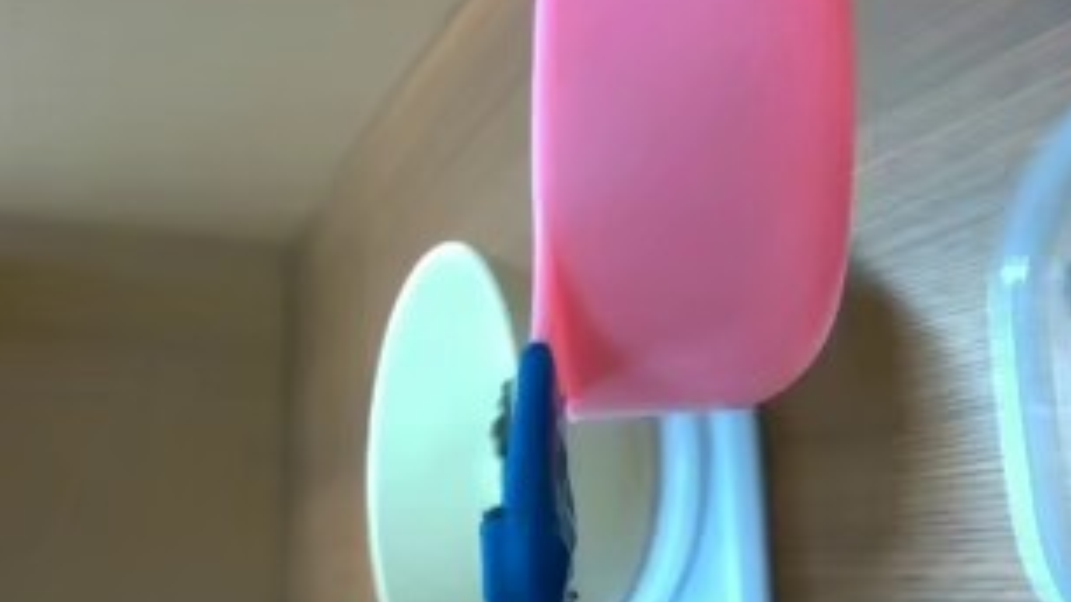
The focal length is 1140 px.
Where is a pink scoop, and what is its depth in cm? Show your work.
Pixel: (691, 19)
Edges: (533, 129), (852, 129)
Size in pixels = 852 - 533 = 319 px
Actual size ≈ 3.7 cm
Distance from the camera = focal length · actual size / size in pixels = 1140 · 3.7 / 319 = 13.2 cm
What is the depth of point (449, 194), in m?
0.74
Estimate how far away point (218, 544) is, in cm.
114.4
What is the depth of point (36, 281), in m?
1.11
